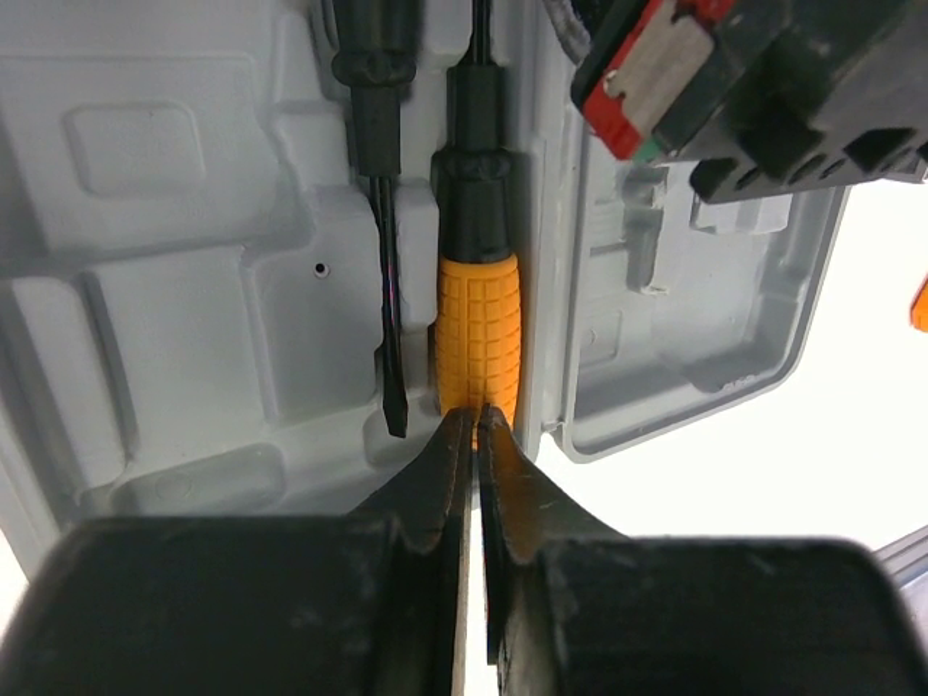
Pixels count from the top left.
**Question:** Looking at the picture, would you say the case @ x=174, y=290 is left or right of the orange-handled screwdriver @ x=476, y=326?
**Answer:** left

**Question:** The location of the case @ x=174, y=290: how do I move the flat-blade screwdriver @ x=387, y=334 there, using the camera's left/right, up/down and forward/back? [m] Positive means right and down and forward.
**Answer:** [-0.044, -0.009, -0.021]

